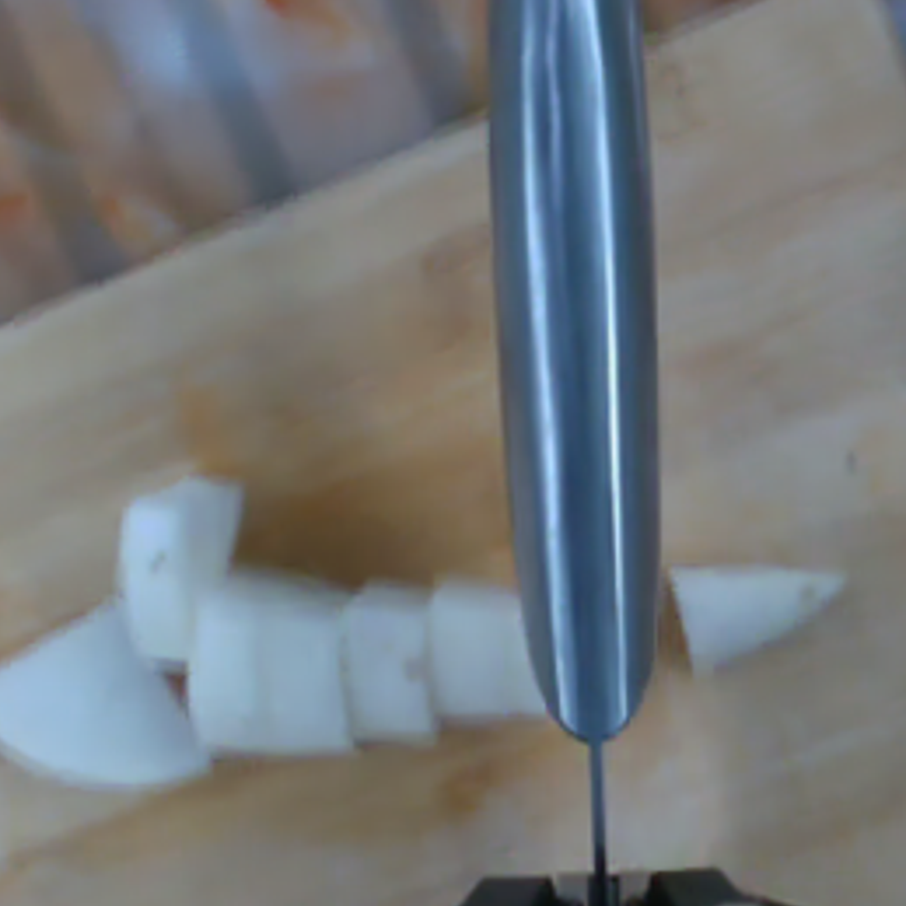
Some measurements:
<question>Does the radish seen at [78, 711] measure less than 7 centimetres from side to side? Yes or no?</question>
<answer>Yes</answer>
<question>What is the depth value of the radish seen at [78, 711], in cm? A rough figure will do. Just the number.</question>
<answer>31</answer>
